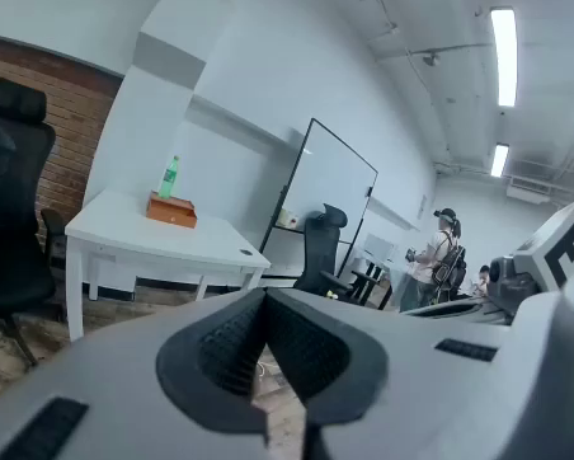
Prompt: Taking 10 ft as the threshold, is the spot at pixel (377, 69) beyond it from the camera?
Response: Nope

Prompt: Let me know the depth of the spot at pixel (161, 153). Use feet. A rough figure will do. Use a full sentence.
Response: From where the picture was taken, the spot at pixel (161, 153) is about 3 ft away.

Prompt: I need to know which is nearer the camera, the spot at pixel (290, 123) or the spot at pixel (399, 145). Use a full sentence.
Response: Looking at the spot at pixel (290, 123) and the spot at pixel (399, 145), what sits nearer the lens is the spot at pixel (290, 123).

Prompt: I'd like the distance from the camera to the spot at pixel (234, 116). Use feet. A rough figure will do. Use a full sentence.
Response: The camera's distance to the spot at pixel (234, 116) comes out to 4 ft.

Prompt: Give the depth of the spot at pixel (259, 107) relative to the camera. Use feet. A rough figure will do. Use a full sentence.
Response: The range from the camera to the spot at pixel (259, 107) is 4 ft.

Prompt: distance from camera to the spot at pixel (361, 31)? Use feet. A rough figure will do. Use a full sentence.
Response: Relative to the camera, the spot at pixel (361, 31) sits at a depth of 5 ft.

